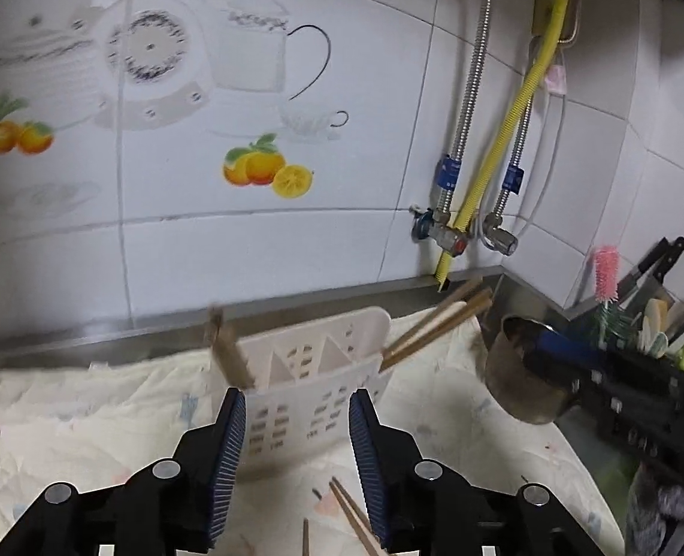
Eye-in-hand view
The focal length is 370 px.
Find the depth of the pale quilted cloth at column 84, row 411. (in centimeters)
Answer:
Estimated at 30.3 centimeters.
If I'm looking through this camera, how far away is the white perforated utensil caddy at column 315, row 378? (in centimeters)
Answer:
Roughly 29.6 centimeters from the viewpoint.
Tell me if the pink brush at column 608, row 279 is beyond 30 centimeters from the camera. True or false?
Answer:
True.
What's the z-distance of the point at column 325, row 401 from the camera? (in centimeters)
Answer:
I'd estimate 32.3 centimeters.
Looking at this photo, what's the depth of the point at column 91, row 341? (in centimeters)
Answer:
About 30.4 centimeters from the camera.
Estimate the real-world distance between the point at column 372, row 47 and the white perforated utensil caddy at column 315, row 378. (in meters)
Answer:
Looks like 0.342 meters.
